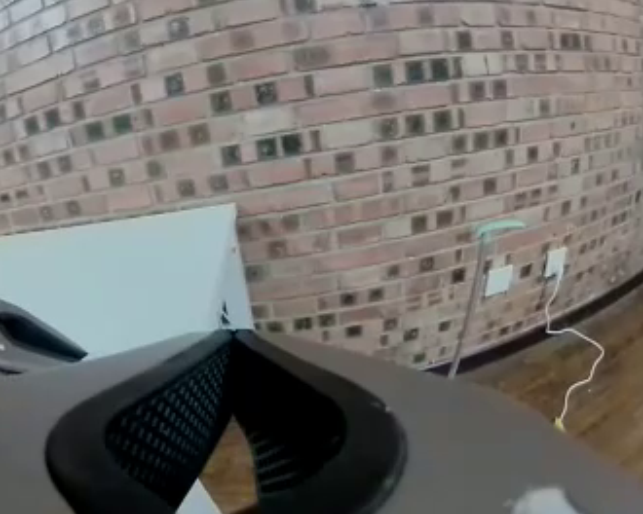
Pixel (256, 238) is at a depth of 695 mm.
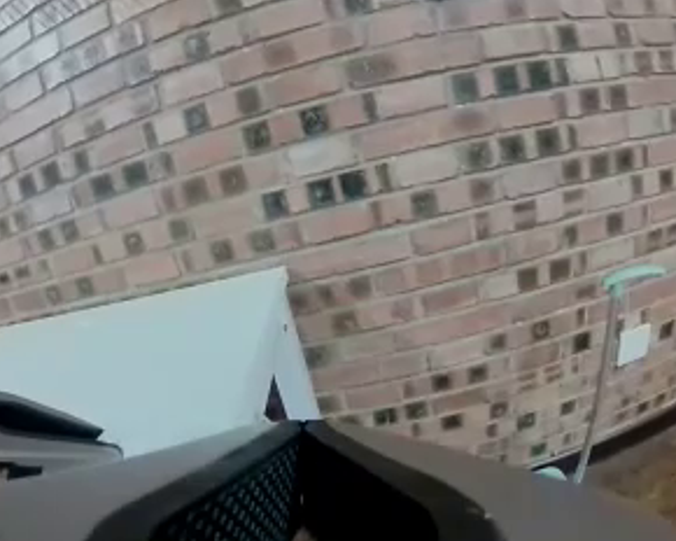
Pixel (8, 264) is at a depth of 606 mm.
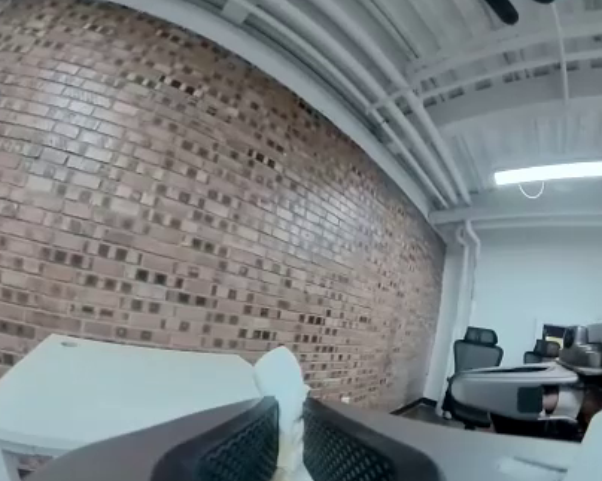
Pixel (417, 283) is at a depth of 2351 mm.
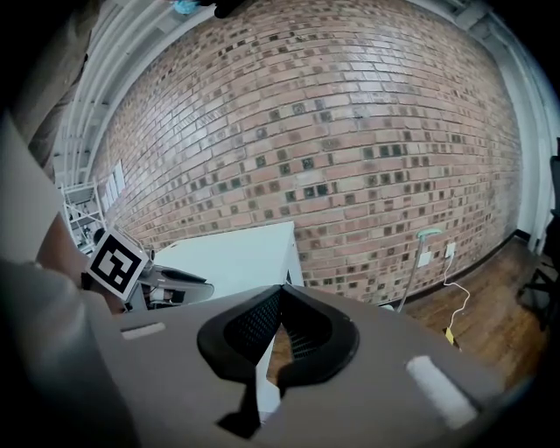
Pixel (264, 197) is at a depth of 587 mm.
